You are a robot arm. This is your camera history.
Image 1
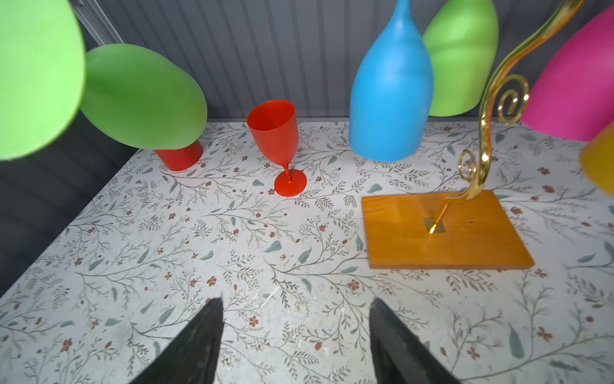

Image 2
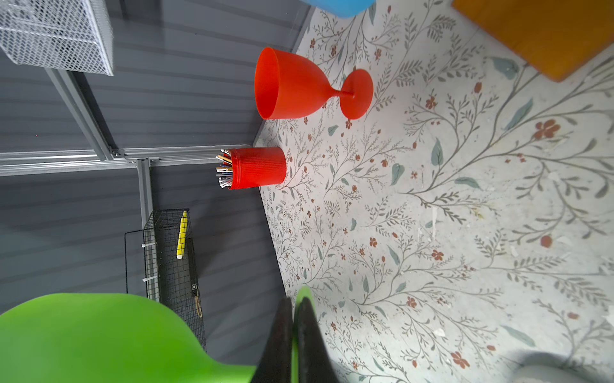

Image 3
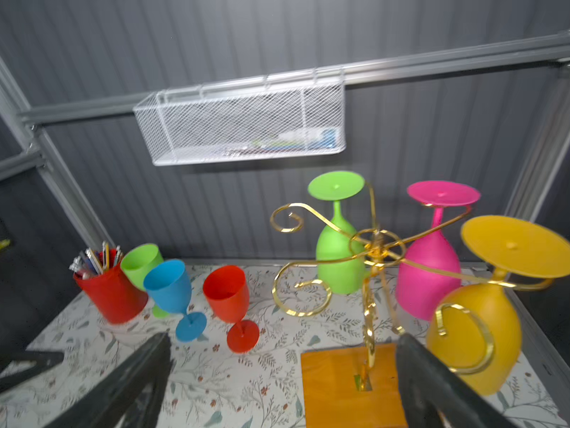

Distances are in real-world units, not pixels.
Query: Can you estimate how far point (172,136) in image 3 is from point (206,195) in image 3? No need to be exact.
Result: 0.24 m
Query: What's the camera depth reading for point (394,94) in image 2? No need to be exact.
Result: 0.31 m
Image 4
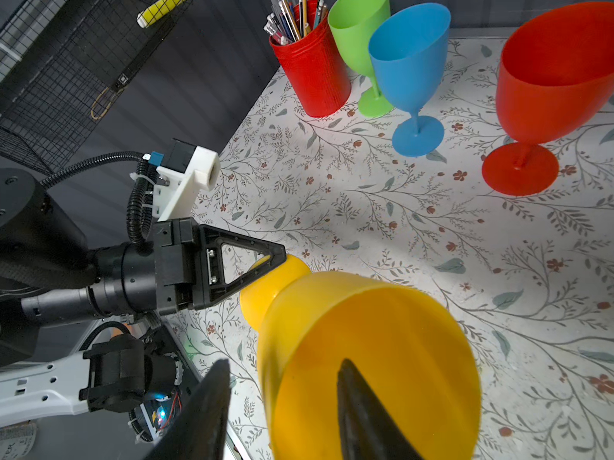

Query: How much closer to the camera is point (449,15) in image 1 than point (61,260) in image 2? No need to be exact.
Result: 0.34 m
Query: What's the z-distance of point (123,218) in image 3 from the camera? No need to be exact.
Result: 0.78 m
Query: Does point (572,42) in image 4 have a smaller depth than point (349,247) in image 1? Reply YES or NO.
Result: YES
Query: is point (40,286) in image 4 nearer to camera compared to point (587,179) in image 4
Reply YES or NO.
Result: YES
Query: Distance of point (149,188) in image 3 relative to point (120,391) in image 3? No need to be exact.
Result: 0.73 m
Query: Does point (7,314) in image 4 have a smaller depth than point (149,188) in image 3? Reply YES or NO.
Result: YES
